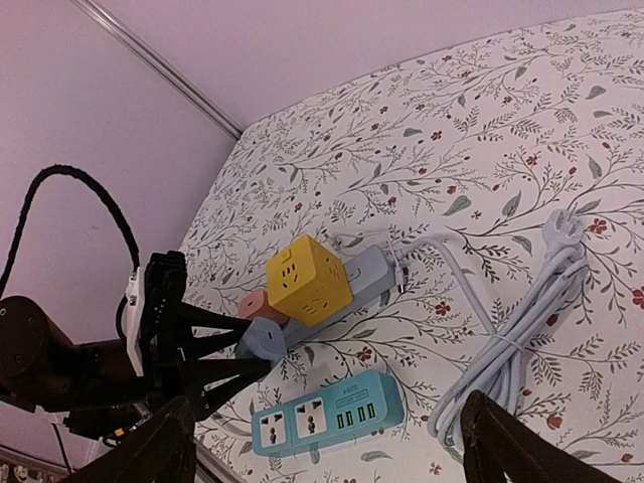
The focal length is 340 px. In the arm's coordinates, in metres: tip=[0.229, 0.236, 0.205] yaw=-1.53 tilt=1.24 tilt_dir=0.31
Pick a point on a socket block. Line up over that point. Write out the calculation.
Socket block: at (345, 412)
Spot straight below the gripper: (486, 439)
Error right in the image ≈ -0.106 m
Error up in the image ≈ 0.042 m
Image right, in the arm's axes = (cos(yaw), sin(yaw)) = (cos(-1.53), sin(-1.53)) = (0.041, -0.999)
Image up, in the arm's axes = (-sin(yaw), cos(yaw)) = (0.999, 0.041)
Move = error right × image right + error up × image up = -0.106 × (0.041, -0.999) + 0.042 × (0.999, 0.041) = (0.038, 0.108) m
Goal = tip + move = (0.229, 0.236) + (0.038, 0.108) = (0.267, 0.344) m
Distance to move = √(0.038² + 0.108²) = 0.114 m
Already lined up (within 0.02 m)? 0.114 ≥ 0.02, so no
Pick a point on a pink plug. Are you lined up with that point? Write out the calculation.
Pink plug: at (254, 306)
Spot straight below the gripper: (486, 439)
Error right in the image ≈ -0.189 m
Error up in the image ≈ 0.160 m
Image right, in the arm's axes = (cos(yaw), sin(yaw)) = (cos(-1.53), sin(-1.53)) = (0.041, -0.999)
Image up, in the arm's axes = (-sin(yaw), cos(yaw)) = (0.999, 0.041)
Move = error right × image right + error up × image up = -0.189 × (0.041, -0.999) + 0.160 × (0.999, 0.041) = (0.152, 0.195) m
Goal = tip + move = (0.229, 0.236) + (0.152, 0.195) = (0.381, 0.431) m
Distance to move = √(0.152² + 0.195²) = 0.247 m
Lined up (within 0.02 m)? 0.247 ≥ 0.02, so no
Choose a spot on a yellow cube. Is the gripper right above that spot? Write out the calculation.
Yellow cube: at (309, 289)
Spot straight below the gripper: (486, 439)
Error right in the image ≈ -0.105 m
Error up in the image ≈ 0.145 m
Image right, in the arm's axes = (cos(yaw), sin(yaw)) = (cos(-1.53), sin(-1.53)) = (0.041, -0.999)
Image up, in the arm's axes = (-sin(yaw), cos(yaw)) = (0.999, 0.041)
Move = error right × image right + error up × image up = -0.105 × (0.041, -0.999) + 0.145 × (0.999, 0.041) = (0.141, 0.111) m
Goal = tip + move = (0.229, 0.236) + (0.141, 0.111) = (0.370, 0.347) m
Distance to move = √(0.141² + 0.111²) = 0.179 m
Lined up (within 0.02 m)? 0.179 ≥ 0.02, so no
